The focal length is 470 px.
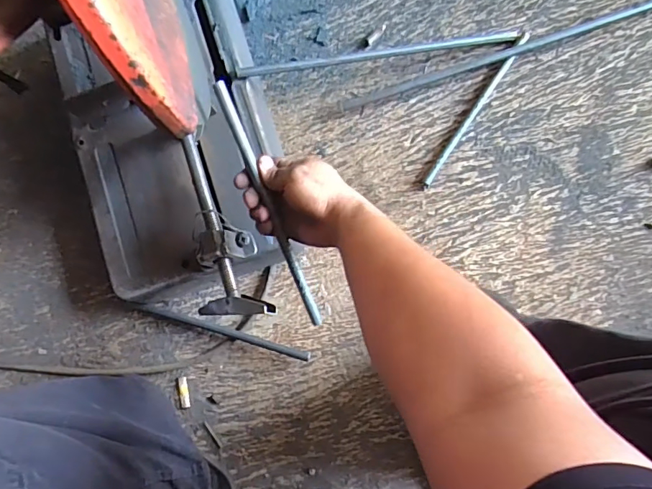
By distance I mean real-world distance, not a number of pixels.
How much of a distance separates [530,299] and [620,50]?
0.365 m

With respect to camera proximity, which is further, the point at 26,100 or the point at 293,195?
the point at 26,100

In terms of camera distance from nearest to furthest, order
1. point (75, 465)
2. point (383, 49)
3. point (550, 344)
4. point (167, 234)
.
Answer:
point (75, 465) < point (550, 344) < point (167, 234) < point (383, 49)

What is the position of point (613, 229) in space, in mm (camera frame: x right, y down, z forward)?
(382, -20, 615)

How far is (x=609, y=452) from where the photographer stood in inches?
7.74

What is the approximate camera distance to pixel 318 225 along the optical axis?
456mm

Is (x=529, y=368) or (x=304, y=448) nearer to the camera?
(x=529, y=368)

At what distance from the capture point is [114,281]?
0.604 m

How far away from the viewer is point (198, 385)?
64.5 centimetres

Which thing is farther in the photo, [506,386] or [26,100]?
[26,100]

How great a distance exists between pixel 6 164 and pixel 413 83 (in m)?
0.621

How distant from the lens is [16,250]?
2.294 ft

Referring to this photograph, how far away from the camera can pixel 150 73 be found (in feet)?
1.019

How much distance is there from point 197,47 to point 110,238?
278 mm

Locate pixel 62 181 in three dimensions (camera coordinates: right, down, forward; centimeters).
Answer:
(-39.1, -9.4, 70.0)

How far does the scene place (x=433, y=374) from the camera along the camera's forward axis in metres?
0.279

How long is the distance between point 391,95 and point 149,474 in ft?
1.844

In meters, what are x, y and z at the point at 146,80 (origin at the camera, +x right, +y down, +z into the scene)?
(-0.117, -0.108, 0.310)

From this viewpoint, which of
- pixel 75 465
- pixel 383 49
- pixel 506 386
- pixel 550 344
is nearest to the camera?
pixel 506 386

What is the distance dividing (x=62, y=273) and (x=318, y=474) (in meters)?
0.465

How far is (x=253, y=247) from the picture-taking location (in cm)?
58.6

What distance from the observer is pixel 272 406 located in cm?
63.3

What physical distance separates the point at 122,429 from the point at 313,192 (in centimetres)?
32.3
